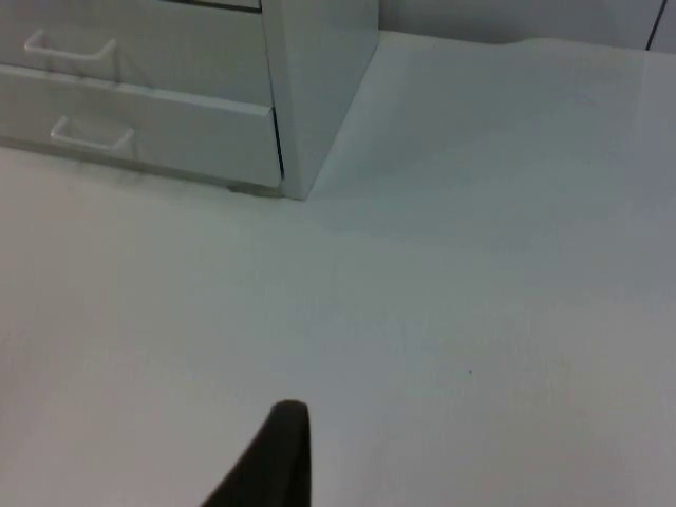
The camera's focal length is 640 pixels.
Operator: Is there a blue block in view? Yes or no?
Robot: no
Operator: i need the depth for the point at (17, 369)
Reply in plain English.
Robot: In camera coordinates, the point at (17, 369) has a depth of 463 mm.
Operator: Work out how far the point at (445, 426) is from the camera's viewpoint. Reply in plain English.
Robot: From the look of it, the point at (445, 426) is 420 mm from the camera.
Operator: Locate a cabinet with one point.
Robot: (317, 73)
